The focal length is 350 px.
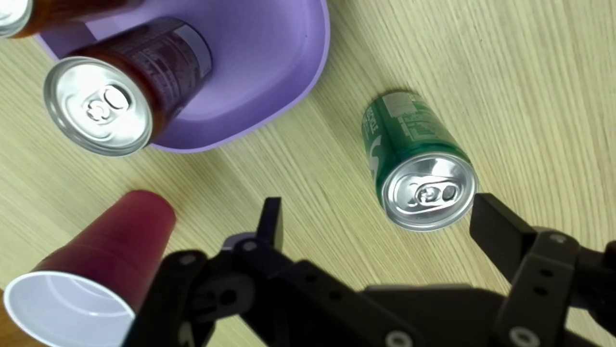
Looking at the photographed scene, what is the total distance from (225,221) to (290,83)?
16.1cm

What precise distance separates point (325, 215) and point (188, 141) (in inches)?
5.66

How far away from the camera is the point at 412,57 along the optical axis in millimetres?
262

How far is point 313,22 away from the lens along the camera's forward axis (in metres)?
0.245

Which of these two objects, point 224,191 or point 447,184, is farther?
point 224,191

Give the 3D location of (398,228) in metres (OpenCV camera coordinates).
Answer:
(0.086, 0.058, 0.346)

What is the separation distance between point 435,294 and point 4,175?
407 millimetres

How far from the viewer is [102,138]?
0.604 ft

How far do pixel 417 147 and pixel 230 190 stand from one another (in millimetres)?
196

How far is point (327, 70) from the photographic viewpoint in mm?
270

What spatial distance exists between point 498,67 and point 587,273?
19.8cm

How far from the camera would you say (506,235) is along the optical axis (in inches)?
5.15

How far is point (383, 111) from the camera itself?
0.808 feet

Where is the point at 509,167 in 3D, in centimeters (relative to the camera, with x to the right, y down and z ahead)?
(17.2, -0.2, 30.6)

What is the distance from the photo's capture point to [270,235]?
123 millimetres

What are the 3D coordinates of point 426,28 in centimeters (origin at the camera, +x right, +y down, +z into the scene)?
(8.2, -10.0, 25.1)

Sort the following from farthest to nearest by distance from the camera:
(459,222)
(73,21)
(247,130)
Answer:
(459,222) → (247,130) → (73,21)

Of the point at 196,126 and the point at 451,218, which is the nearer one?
the point at 451,218

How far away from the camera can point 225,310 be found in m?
0.103

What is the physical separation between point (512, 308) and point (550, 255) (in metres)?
0.034

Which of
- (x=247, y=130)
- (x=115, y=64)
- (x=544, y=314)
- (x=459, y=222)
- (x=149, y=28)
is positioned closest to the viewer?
(x=544, y=314)

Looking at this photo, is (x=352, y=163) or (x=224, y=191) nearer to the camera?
(x=352, y=163)

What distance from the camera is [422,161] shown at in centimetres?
18.9
